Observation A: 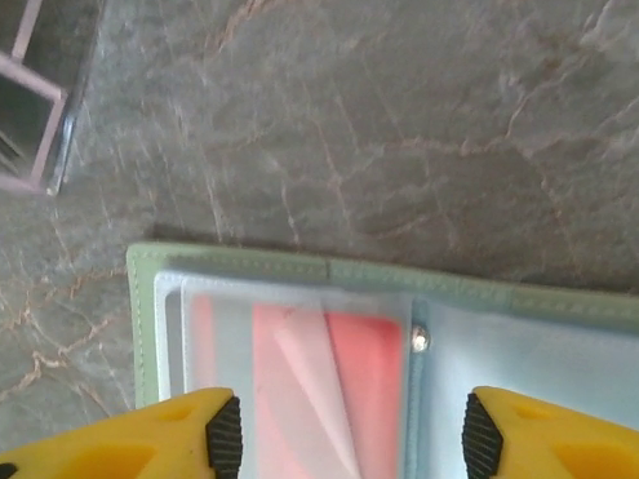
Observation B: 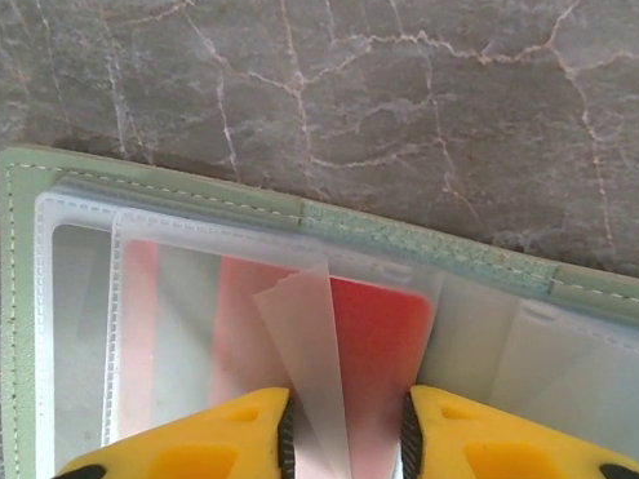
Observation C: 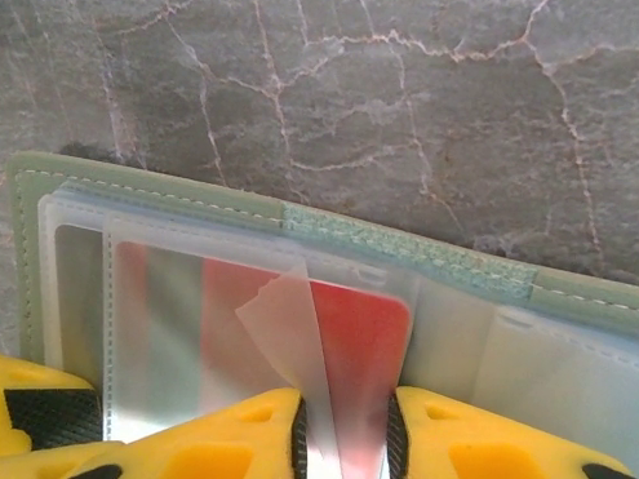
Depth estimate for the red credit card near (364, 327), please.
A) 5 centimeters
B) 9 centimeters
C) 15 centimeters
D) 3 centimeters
B
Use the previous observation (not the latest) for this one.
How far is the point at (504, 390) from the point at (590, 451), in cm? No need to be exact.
2 centimeters
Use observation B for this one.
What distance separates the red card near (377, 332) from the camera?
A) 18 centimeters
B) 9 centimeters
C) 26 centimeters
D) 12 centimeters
B
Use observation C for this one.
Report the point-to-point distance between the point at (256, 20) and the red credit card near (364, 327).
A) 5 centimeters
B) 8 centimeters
A
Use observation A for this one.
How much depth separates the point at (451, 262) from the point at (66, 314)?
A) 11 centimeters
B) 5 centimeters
B
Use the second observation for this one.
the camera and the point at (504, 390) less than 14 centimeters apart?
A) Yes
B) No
A
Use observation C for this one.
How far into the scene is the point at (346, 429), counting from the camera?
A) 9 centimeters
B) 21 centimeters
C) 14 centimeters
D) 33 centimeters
A
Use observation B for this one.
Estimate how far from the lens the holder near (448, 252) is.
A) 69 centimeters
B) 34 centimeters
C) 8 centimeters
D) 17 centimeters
C
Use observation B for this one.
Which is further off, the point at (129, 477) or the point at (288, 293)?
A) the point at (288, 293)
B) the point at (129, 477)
A
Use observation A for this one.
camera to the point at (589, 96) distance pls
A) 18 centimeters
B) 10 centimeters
B
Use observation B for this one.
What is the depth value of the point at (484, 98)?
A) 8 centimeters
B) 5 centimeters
A
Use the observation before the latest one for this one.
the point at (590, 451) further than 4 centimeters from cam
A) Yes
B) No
A
